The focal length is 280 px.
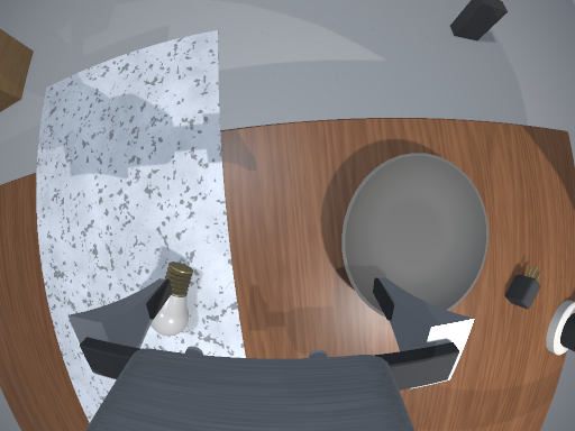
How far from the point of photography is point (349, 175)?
0.872 feet

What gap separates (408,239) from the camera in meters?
0.261

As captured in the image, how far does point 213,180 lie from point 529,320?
0.455 metres

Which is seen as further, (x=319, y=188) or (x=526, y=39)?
(x=526, y=39)

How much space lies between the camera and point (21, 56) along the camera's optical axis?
82.0 centimetres

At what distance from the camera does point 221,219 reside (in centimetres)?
26.5

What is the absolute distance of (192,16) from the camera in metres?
0.899

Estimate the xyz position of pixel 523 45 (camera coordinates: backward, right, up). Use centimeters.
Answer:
(-89.8, 129.2, 93.0)

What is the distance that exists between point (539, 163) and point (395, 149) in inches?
9.44

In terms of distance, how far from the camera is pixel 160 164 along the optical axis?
0.266 m

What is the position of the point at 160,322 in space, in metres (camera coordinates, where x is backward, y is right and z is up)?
(-0.222, -0.117, -0.099)

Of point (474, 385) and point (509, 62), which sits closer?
point (474, 385)

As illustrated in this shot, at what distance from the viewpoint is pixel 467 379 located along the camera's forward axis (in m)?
0.262

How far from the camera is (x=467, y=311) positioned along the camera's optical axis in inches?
10.38

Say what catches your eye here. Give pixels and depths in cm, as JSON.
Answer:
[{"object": "bowl", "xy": [416, 230], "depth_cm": 26.1}, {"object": "bulb", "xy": [176, 303], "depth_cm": 23.2}, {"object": "plug", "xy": [525, 289], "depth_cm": 23.4}]

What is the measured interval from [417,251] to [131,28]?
1.370m

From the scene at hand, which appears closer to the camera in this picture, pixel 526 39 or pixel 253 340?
pixel 253 340

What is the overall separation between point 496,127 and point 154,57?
1.423ft
